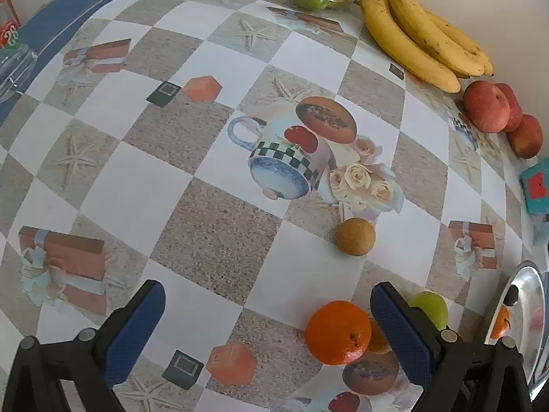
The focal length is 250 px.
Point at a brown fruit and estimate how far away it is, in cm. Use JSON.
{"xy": [356, 234], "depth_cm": 14.8}
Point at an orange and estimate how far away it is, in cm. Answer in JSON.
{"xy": [338, 330], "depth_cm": 12.0}
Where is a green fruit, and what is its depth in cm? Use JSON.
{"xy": [435, 306], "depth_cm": 13.1}
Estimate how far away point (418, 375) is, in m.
0.060
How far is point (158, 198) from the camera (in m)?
0.155
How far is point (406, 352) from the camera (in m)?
0.071
